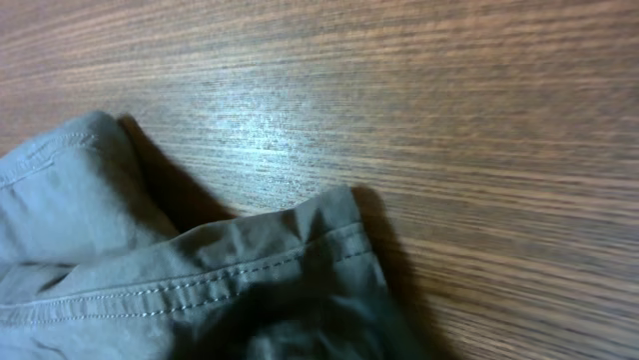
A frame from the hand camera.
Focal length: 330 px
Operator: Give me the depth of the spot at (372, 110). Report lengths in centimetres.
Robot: 11.0 centimetres from the camera.
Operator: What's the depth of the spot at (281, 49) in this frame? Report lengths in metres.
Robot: It's 0.125 metres away.
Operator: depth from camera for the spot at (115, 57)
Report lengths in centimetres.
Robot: It's roughly 17.2 centimetres from the lens.
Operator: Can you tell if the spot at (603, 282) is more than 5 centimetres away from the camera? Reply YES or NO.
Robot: YES
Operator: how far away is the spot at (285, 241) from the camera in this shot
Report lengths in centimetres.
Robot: Close to 11.2 centimetres.
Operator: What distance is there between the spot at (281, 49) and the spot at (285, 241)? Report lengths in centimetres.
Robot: ~7.3 centimetres
